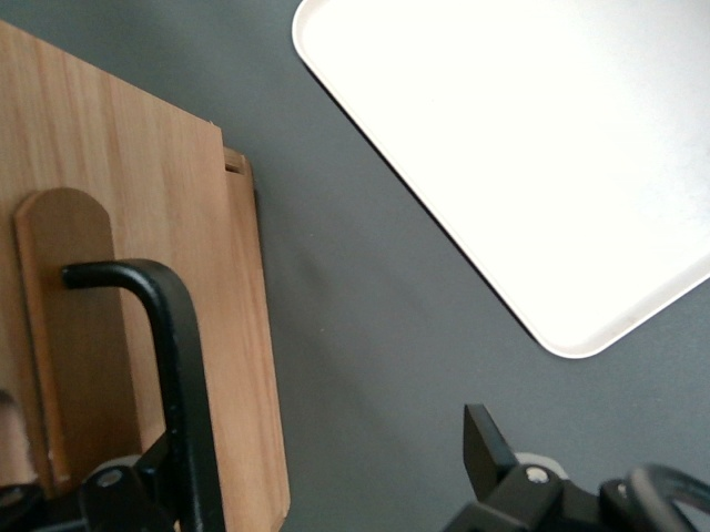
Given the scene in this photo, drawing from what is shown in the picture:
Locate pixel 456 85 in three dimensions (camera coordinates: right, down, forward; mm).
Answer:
(80, -151, 355)

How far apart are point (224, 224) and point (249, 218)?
0.122 meters

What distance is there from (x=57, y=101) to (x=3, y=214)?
0.148 feet

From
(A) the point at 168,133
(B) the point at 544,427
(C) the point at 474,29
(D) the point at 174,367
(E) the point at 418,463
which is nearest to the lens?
(D) the point at 174,367

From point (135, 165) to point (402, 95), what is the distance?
0.250m

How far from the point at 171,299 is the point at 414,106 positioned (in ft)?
0.982

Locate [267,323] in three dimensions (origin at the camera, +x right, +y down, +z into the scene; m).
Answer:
(-0.087, 0.053, 0.402)

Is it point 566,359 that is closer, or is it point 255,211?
point 566,359

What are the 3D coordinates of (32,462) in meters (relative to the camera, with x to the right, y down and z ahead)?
(-0.088, 0.053, 0.114)

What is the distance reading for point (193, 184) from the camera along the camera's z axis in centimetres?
22.5

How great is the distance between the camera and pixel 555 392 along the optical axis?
0.367 metres

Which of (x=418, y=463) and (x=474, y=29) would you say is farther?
(x=418, y=463)

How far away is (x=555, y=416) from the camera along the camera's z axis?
0.369 metres

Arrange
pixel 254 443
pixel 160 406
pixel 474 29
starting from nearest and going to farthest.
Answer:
1. pixel 160 406
2. pixel 254 443
3. pixel 474 29

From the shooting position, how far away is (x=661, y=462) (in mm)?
358

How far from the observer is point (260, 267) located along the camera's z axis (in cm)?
39.4

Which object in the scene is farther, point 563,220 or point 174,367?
point 563,220

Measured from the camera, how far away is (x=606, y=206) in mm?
344

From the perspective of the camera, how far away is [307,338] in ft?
1.330

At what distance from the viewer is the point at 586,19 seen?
333 mm

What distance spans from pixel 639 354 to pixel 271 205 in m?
0.343

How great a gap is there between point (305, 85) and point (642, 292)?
33.4 centimetres

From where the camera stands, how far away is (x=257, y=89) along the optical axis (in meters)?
0.386
